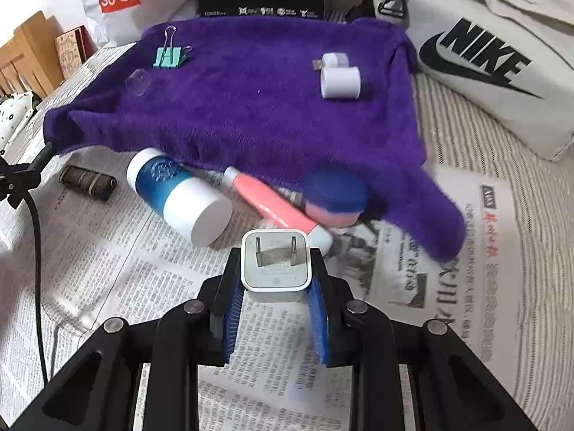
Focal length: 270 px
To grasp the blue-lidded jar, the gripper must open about 3.8 centimeters.
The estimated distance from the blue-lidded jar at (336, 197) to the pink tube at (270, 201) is 4.5 centimeters.
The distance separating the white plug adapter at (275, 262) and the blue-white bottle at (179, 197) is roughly 7.8 centimeters.
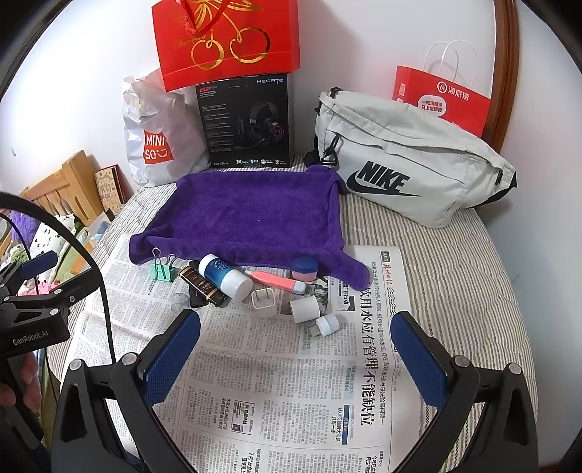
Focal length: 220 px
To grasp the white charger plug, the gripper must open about 2.9 centimeters.
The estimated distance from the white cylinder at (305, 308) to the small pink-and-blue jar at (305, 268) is 5.4 centimeters.
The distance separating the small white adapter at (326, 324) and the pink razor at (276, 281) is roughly 9.2 centimeters.
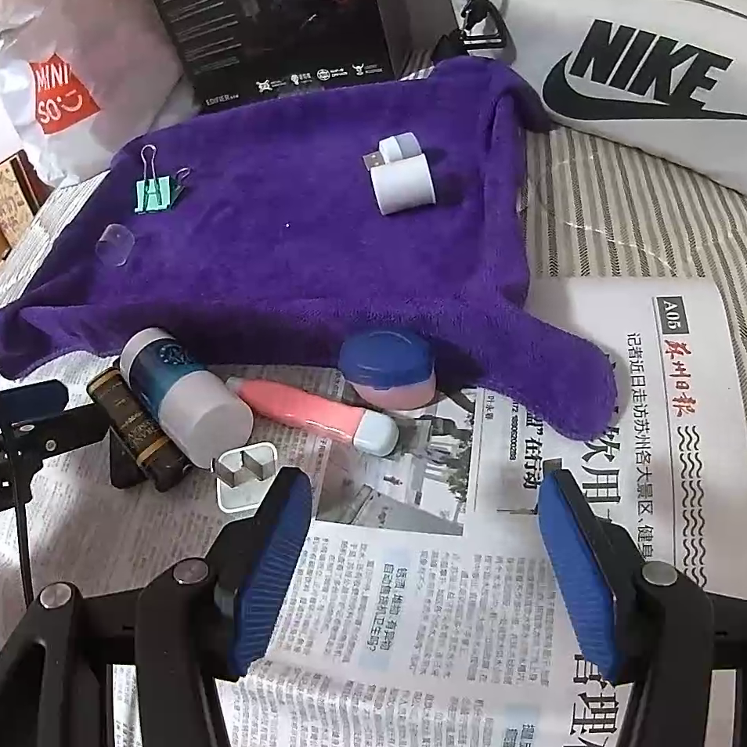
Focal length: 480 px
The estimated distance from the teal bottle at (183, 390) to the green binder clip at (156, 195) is 22.1 centimeters.
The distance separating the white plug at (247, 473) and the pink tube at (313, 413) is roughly 4.1 centimeters.
